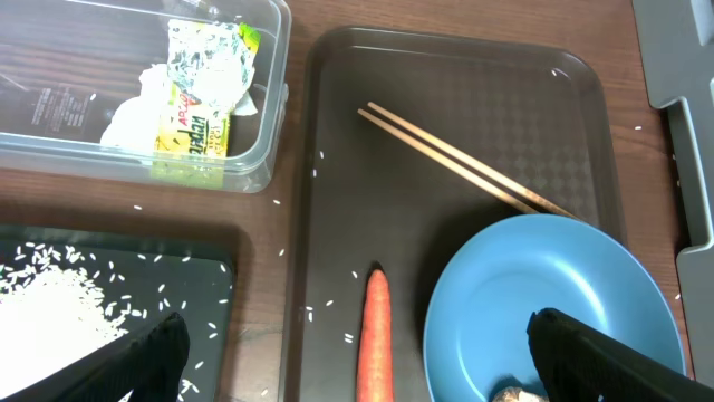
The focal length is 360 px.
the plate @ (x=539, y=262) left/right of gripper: Right
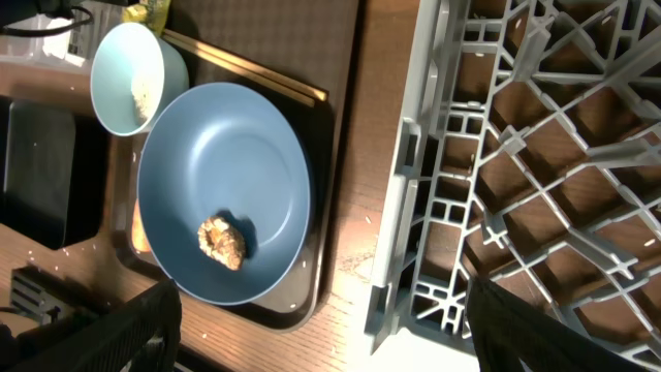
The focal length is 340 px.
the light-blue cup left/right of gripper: Left
